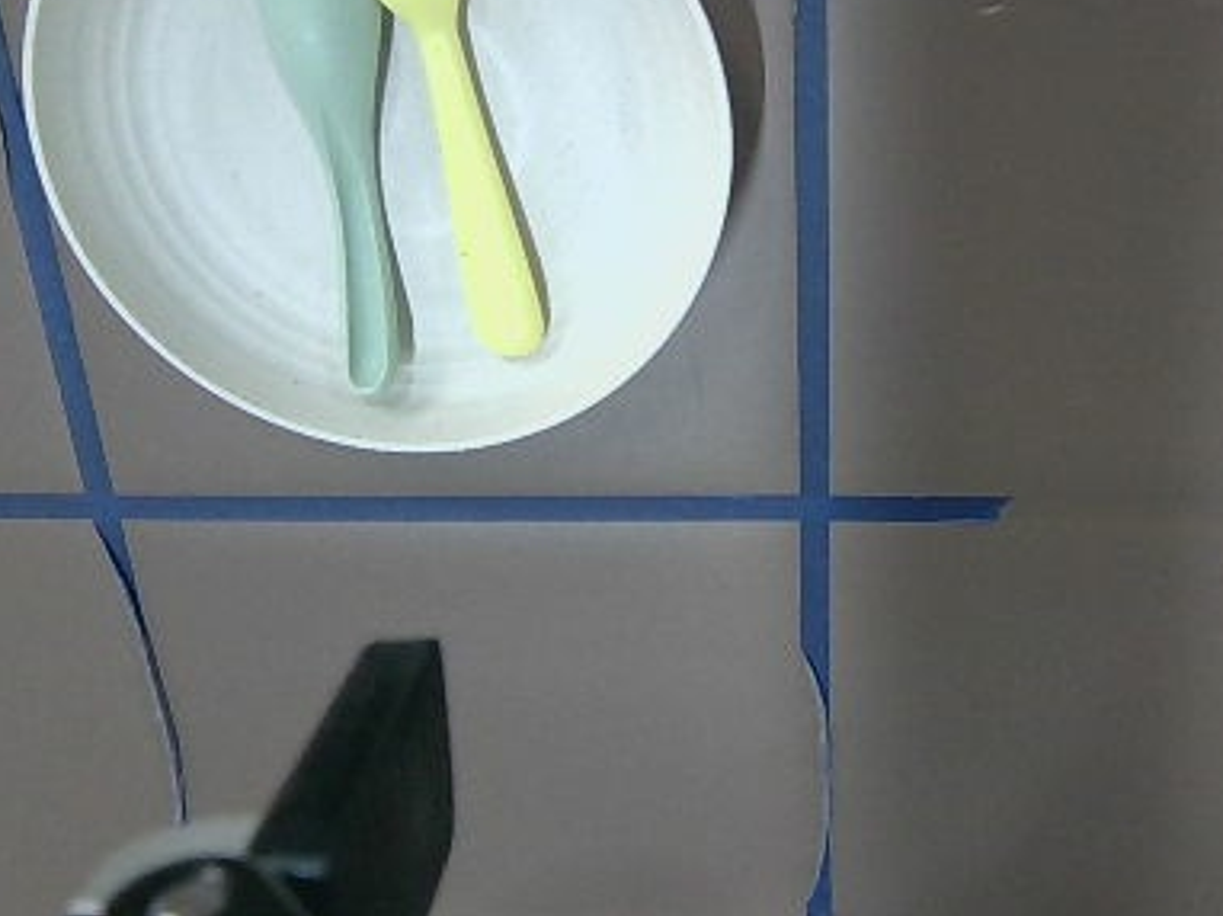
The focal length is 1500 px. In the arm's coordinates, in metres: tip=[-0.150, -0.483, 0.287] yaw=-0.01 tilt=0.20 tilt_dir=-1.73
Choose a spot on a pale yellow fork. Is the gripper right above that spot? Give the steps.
Pale yellow fork: at (456, 97)
Going straight down, the gripper lands at: (874, 38)
Offset right in the image ≈ -0.120 m
Offset up in the image ≈ -0.012 m
Image right, in the arm's axes = (cos(yaw), sin(yaw)) = (cos(-0.01), sin(-0.01)) = (1.000, -0.010)
Image up, in the arm's axes = (-sin(yaw), cos(yaw)) = (0.010, 1.000)
Move = offset right × image right + offset up × image up = -0.120 × (1.000, -0.010) + (-0.012) × (0.010, 1.000) = (-0.120, -0.011) m
New position = tip + move = (-0.150, -0.483) + (-0.120, -0.011) = (-0.270, -0.494) m
Distance to move = √((-0.120)² + (-0.011)²) = 0.121 m
Lined up (within 0.02 m)? 0.121 ≥ 0.02, so no
